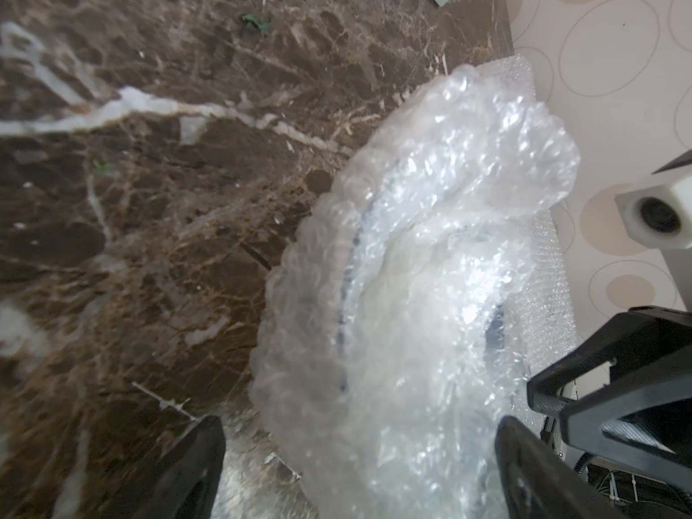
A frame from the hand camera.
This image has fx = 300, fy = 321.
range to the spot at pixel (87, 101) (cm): 9.2
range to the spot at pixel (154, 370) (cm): 9.9
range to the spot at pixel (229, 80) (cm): 12.3
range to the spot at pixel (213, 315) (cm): 11.2
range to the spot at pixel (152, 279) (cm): 10.0
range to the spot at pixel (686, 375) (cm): 11.8
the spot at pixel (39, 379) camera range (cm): 8.2
